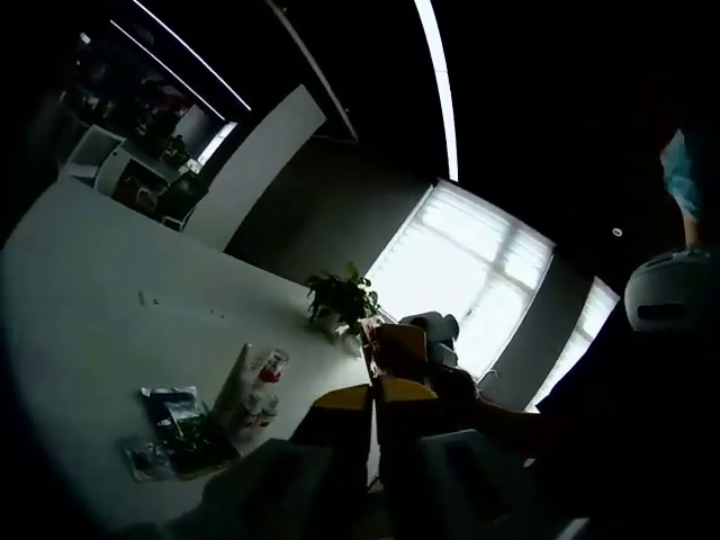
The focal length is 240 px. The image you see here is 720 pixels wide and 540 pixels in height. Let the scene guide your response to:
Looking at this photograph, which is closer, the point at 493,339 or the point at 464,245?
the point at 493,339

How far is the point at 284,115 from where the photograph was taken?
2357mm

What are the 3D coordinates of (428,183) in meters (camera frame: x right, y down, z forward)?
(0.830, -1.117, 2.873)

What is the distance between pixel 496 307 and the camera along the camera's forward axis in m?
2.211

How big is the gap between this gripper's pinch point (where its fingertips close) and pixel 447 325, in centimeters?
17.9

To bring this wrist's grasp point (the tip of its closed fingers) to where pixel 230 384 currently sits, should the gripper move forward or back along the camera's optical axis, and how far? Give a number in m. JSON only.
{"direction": "forward", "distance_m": 0.164}

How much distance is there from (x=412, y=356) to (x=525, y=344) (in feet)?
8.232

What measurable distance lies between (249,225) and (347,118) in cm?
229.5

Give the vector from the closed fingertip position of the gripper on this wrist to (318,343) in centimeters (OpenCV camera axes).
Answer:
(-19.1, 26.5, 84.6)

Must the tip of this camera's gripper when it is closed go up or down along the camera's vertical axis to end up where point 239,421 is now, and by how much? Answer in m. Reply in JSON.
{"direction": "down", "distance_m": 0.185}

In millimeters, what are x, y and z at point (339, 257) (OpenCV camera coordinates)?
(-310, -158, 2929)

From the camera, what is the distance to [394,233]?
281.0 centimetres

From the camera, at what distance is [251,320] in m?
0.732

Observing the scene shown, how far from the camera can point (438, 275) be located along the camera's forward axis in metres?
2.545

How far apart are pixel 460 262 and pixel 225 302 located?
7.769 feet

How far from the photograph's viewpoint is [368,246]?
9.368 ft

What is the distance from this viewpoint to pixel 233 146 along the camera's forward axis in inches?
88.35

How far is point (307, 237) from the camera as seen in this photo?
124.17 inches

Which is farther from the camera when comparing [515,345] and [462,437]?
[515,345]

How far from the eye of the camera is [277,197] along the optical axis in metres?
3.572

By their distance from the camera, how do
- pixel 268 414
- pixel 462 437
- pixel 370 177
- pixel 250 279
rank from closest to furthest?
pixel 462 437 → pixel 268 414 → pixel 250 279 → pixel 370 177

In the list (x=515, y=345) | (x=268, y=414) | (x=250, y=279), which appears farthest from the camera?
(x=515, y=345)

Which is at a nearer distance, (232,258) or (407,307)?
(232,258)

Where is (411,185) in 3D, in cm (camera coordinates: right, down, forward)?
(61.4, -111.0, 293.3)

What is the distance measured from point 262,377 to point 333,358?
2.045 ft

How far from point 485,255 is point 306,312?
2.057 m

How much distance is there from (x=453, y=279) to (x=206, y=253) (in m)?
2.310
